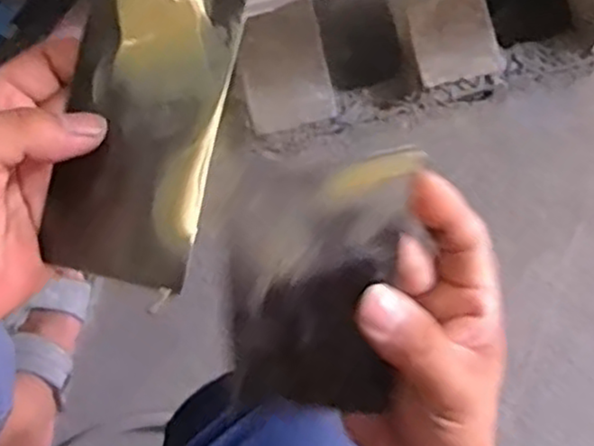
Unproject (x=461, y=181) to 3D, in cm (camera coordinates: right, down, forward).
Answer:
(19.4, -4.8, 84.3)

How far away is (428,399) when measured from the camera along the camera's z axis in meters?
0.289

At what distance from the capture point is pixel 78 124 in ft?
0.869

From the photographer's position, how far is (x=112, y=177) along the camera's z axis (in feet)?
0.886

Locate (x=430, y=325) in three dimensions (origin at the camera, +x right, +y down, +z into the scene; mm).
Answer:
(54, 41, 288)

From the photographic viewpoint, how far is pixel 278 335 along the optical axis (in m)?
0.304

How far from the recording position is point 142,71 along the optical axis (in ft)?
0.887

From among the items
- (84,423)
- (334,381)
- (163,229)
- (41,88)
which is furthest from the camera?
(84,423)

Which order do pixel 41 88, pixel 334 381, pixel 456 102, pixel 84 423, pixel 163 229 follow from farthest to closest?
pixel 456 102, pixel 84 423, pixel 334 381, pixel 41 88, pixel 163 229

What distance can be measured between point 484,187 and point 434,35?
0.649 ft

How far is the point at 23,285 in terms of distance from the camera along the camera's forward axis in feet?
0.908

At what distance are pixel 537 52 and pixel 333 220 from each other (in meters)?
0.735

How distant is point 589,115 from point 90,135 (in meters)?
0.734

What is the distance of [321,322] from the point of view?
30.2 centimetres

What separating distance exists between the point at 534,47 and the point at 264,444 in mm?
661

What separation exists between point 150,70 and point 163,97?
0.013 metres

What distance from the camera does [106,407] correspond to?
30.61 inches

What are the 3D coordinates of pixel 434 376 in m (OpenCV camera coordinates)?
(0.055, 0.061, 0.285)

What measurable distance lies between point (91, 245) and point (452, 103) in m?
0.669

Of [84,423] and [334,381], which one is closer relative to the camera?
[334,381]

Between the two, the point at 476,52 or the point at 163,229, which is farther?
the point at 476,52

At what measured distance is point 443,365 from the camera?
28.6 centimetres

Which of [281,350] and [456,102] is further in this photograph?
[456,102]
